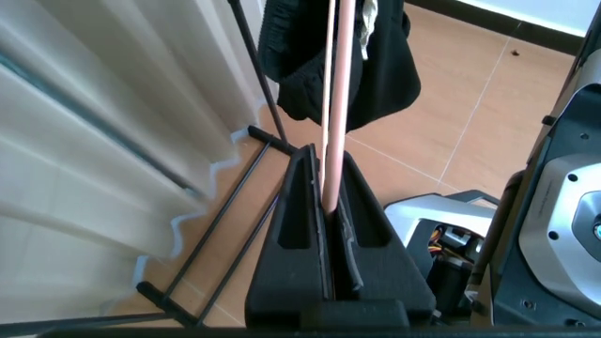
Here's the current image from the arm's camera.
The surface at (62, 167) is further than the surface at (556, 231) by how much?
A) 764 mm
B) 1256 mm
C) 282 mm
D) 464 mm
D
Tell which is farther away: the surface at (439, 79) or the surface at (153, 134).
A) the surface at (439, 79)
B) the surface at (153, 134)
A
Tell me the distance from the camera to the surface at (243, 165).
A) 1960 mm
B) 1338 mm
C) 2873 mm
B
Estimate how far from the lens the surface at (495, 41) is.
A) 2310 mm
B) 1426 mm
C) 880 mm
B
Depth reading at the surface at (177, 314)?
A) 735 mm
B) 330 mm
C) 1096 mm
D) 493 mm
C
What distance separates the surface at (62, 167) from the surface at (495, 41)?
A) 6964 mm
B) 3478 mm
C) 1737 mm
C
